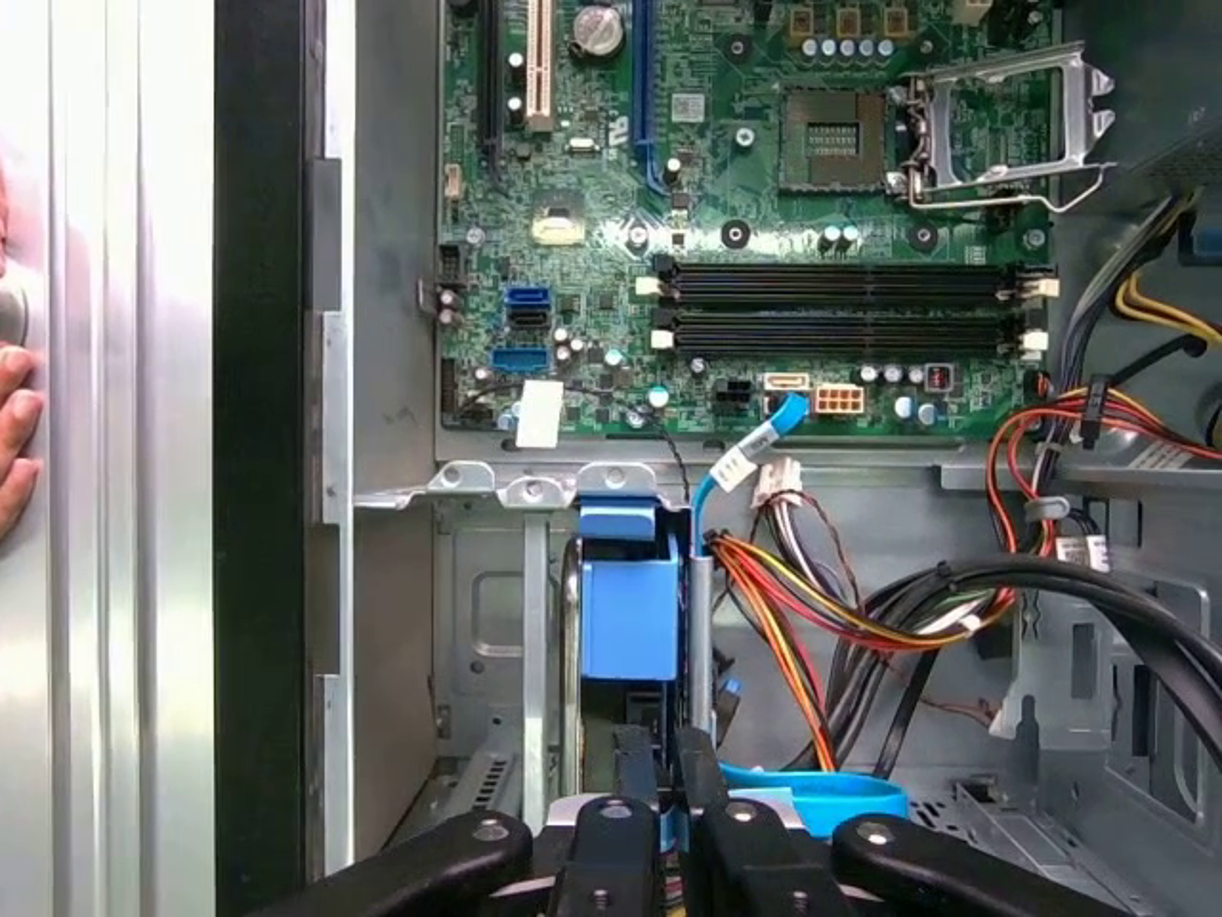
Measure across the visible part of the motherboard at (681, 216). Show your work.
True size: about 24.2 cm
Opposite edges: (440, 214), (1050, 220)
Apparent size = sqrt((1050 - 440)^2 + (220 - 214)^2) = 610 px
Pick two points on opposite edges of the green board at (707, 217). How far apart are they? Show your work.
True size: about 24.1 cm
Opposite edges: (442, 217), (1047, 217)
Apparent size = 1047 - 442 = 605 px
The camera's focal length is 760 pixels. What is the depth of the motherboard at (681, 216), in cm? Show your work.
Depth = focal length * true size / apparent size = 760 * 24.2 / 610 = 30.2 cm
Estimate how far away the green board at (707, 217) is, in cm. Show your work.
Depth = focal length * true size / apparent size = 760 * 24.1 / 605 = 30.3 cm
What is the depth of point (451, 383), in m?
0.30
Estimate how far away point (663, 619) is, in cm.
16.6
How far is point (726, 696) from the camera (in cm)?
29.9
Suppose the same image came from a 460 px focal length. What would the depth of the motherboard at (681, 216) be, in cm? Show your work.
Depth = focal length * true size / apparent size = 460 * 24.2 / 610 = 18.2 cm
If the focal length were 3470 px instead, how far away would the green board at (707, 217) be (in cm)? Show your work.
Depth = focal length * true size / apparent size = 3470 * 24.1 / 605 = 138.2 cm
